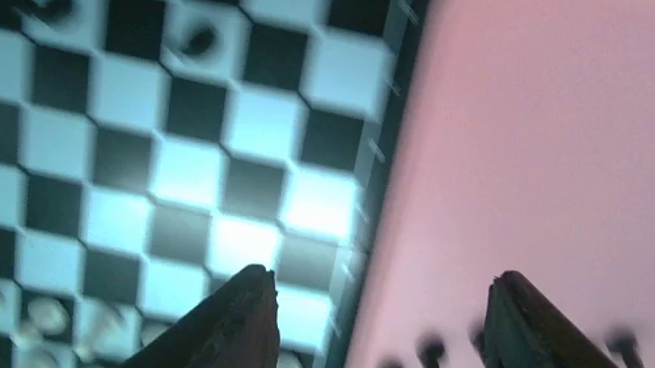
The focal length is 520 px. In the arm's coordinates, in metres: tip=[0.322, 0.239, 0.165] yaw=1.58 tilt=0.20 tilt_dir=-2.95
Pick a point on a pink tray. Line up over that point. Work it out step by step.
Pink tray: pixel (600, 142)
Going straight down, the gripper lands at: (401, 116)
Error right in the image ≈ 0.094 m
Error up in the image ≈ -0.015 m
Image right, in the arm's axes = (cos(yaw), sin(yaw)) = (cos(1.58), sin(1.58)) = (-0.009, 1.000)
Image up, in the arm's axes = (-sin(yaw), cos(yaw)) = (-1.000, -0.009)
Move = error right × image right + error up × image up = 0.094 × (-0.009, 1.000) + (-0.015) × (-1.000, -0.009) = (0.014, 0.094) m
Goal = tip + move = (0.322, 0.239) + (0.014, 0.094) = (0.336, 0.333) m
Length of the move = √(0.014² + 0.094²) = 0.095 m
Lined up to begin with (within 0.02 m)? 0.095 ≥ 0.02, so no
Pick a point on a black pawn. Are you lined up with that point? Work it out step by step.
Black pawn: pixel (431, 349)
Going straight down, the gripper lands at: (401, 116)
Error right in the image ≈ 0.018 m
Error up in the image ≈ -0.132 m
Image right, in the arm's axes = (cos(yaw), sin(yaw)) = (cos(1.58), sin(1.58)) = (-0.009, 1.000)
Image up, in the arm's axes = (-sin(yaw), cos(yaw)) = (-1.000, -0.009)
Move = error right × image right + error up × image up = 0.018 × (-0.009, 1.000) + (-0.132) × (-1.000, -0.009) = (0.132, 0.019) m
Goal = tip + move = (0.322, 0.239) + (0.132, 0.019) = (0.454, 0.258) m
Length of the move = √(0.132² + 0.019²) = 0.133 m
Lined up (within 0.02 m)? 0.133 ≥ 0.02, so no
